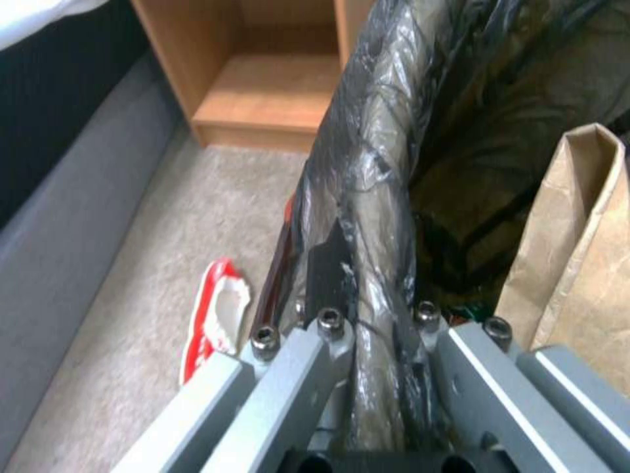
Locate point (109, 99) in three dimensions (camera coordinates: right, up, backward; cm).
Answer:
(-40.3, 21.2, -63.3)

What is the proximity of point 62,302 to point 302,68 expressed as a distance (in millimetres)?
598

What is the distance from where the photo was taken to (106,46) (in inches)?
23.89

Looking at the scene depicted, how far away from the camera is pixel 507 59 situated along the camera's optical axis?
0.188 metres

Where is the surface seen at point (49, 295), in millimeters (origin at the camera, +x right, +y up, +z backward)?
(-457, -67, -556)

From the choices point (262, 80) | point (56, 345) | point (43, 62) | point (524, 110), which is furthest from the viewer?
point (262, 80)

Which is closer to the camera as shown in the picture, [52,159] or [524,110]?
[524,110]

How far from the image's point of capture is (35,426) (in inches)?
21.78

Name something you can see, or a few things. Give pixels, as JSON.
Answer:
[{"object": "liner", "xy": [367, 190]}, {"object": "bin", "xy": [380, 217]}]

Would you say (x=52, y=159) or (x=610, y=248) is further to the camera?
(x=52, y=159)

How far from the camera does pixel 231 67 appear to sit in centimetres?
81.1

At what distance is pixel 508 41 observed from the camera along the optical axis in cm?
17.9

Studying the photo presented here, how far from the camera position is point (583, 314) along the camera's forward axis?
0.202 m

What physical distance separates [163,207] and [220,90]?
0.244 meters

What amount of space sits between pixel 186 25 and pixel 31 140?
34.8 centimetres

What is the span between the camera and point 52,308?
1.856 feet

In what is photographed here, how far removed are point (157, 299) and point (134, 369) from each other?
10.2cm

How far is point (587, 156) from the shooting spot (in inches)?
8.36
